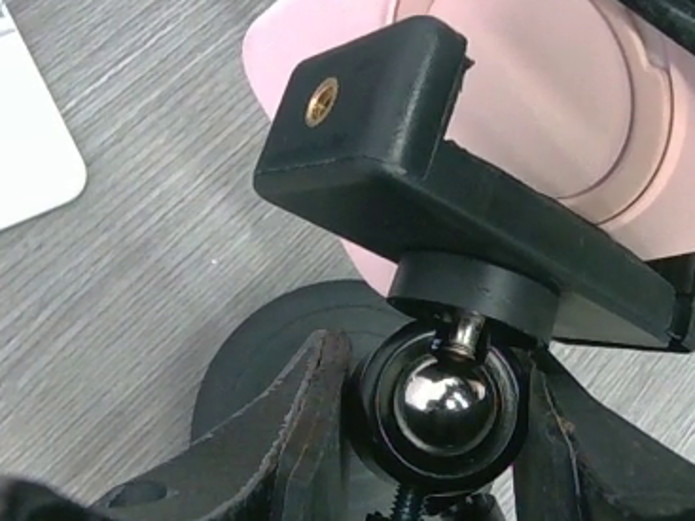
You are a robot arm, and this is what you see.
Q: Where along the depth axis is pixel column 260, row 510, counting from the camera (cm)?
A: roughly 7.2 centimetres
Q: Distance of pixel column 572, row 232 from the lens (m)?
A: roughly 0.106 metres
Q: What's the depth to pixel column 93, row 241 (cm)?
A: roughly 28.4 centimetres
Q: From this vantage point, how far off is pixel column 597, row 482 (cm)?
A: roughly 7.3 centimetres
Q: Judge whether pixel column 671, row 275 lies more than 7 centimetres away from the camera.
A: yes
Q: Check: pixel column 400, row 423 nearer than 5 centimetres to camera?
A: no
